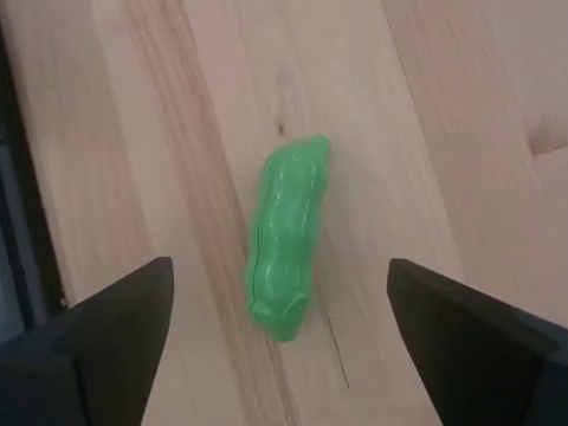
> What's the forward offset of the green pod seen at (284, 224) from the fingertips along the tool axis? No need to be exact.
0.05 meters
